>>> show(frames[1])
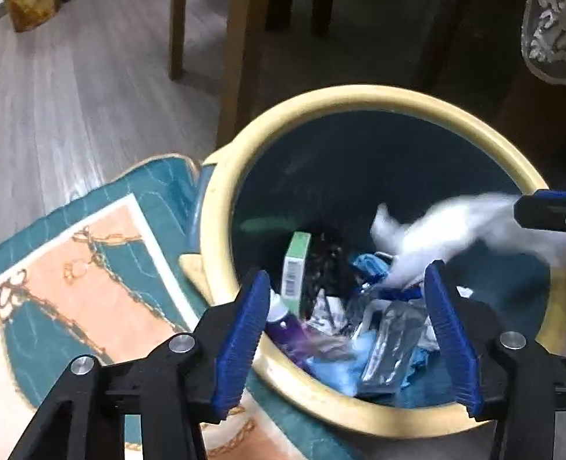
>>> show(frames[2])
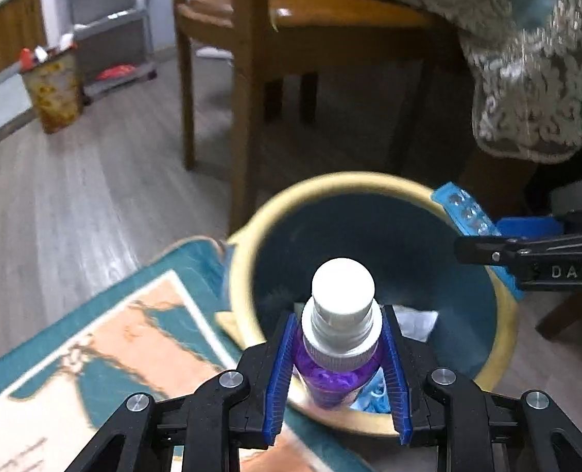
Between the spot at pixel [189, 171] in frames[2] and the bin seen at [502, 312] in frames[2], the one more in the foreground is the bin seen at [502, 312] in frames[2].
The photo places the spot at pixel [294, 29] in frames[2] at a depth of 31.0 centimeters.
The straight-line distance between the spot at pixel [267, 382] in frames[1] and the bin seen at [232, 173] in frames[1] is 12.5 centimeters.
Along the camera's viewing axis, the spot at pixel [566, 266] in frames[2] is 10.4 centimeters out.
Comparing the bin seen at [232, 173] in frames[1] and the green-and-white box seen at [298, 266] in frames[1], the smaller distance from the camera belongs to the bin.
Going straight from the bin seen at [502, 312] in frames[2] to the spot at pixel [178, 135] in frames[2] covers 88.3 centimeters.
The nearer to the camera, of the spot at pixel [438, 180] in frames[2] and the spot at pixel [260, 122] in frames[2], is the spot at pixel [260, 122] in frames[2].
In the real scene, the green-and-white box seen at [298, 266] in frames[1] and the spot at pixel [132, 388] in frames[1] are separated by 25.6 centimeters, point to point.
